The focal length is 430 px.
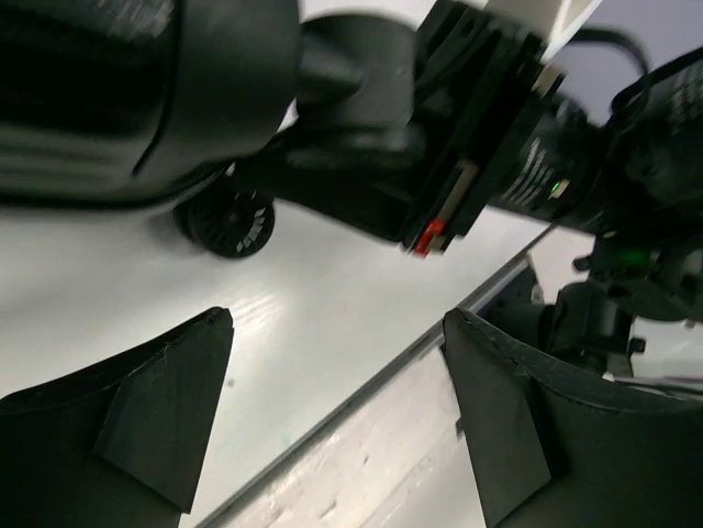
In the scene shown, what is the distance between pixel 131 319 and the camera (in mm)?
255

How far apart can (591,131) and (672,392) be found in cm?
25.6

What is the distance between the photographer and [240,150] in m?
0.109

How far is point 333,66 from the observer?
0.399 feet

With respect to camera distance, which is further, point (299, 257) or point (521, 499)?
point (299, 257)

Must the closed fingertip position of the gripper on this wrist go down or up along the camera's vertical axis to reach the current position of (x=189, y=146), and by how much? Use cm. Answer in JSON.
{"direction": "up", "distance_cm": 4.5}

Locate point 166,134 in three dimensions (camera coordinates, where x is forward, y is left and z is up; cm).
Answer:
(9.3, 4.2, 3.0)

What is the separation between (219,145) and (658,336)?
380mm

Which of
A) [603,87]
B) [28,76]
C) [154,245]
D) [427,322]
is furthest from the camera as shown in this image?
[603,87]

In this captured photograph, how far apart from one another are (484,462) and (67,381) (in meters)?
0.099

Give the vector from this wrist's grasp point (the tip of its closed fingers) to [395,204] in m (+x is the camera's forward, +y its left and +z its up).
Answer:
(0.049, -0.023, 0.047)

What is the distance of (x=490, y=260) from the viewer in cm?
49.6

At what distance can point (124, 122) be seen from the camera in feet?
0.296

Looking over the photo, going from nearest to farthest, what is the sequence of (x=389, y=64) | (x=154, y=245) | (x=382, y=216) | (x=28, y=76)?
(x=28, y=76) → (x=389, y=64) → (x=382, y=216) → (x=154, y=245)

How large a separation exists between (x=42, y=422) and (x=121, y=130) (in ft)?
0.199

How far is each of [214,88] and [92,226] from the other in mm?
197

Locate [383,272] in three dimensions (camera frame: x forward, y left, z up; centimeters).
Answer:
(38.9, -2.3, -0.2)

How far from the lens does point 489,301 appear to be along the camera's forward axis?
47.3 cm

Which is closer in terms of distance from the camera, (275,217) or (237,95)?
(237,95)

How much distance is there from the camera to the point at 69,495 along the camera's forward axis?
68 mm

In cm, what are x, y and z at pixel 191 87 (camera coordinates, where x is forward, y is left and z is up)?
(8.9, 3.5, 3.9)

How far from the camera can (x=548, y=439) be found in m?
0.076

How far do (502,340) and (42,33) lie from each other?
116mm

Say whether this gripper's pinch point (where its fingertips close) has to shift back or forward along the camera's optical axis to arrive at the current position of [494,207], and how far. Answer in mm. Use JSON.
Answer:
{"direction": "forward", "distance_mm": 58}

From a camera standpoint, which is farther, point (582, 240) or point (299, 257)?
point (582, 240)

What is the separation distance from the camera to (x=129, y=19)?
8.1cm

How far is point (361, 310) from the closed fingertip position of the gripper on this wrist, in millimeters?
220
